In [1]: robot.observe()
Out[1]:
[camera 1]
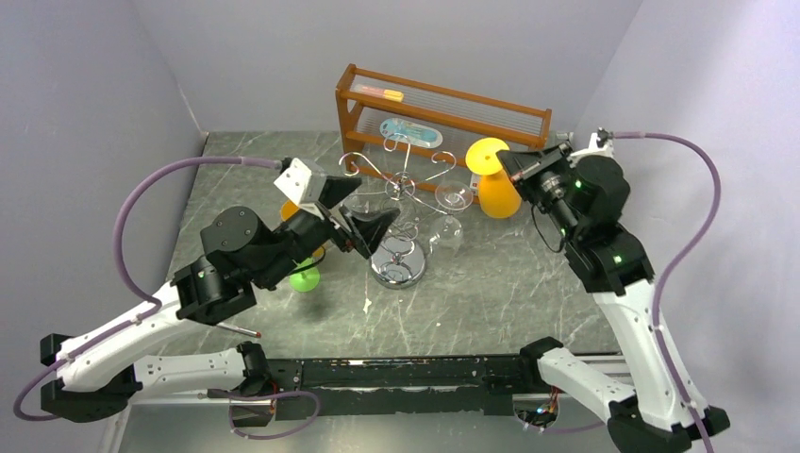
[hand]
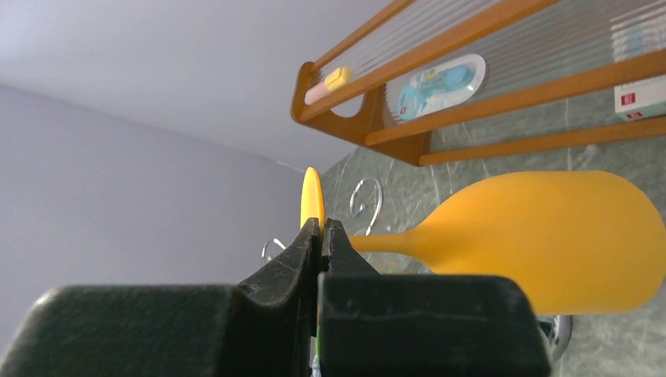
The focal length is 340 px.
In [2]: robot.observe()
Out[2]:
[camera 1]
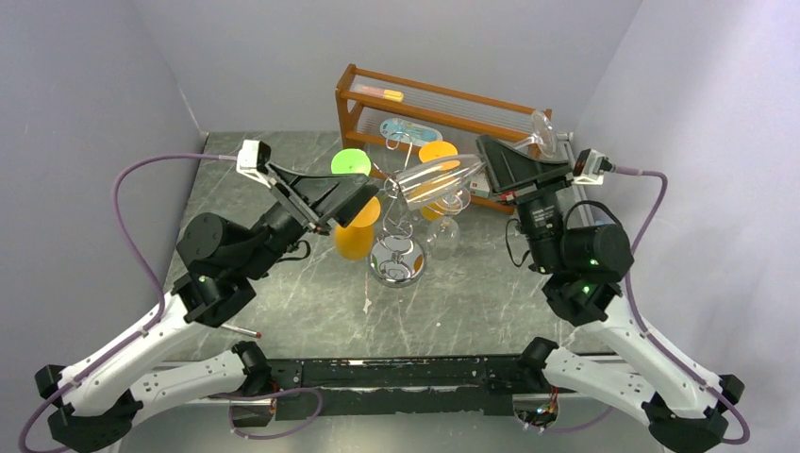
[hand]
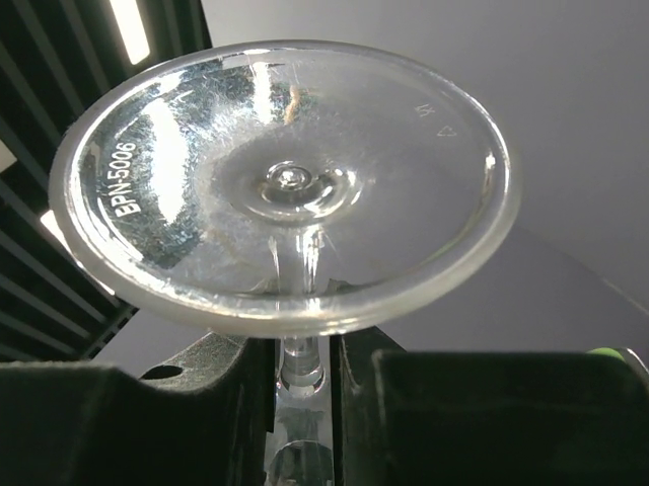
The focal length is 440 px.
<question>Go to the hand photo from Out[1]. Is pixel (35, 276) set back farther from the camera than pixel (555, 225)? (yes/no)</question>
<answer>yes</answer>
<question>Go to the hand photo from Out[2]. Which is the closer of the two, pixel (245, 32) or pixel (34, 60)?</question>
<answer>pixel (245, 32)</answer>
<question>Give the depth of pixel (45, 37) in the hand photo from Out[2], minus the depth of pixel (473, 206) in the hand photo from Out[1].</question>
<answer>1462 millimetres</answer>
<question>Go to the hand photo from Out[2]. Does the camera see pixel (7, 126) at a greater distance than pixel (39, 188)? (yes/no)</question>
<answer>no</answer>
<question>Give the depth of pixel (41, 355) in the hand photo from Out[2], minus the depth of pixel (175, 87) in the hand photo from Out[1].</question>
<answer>2008 millimetres</answer>
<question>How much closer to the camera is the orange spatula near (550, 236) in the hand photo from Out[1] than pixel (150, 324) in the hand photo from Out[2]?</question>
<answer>657 millimetres</answer>
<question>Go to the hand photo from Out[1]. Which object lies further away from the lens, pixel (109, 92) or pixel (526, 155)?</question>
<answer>pixel (109, 92)</answer>
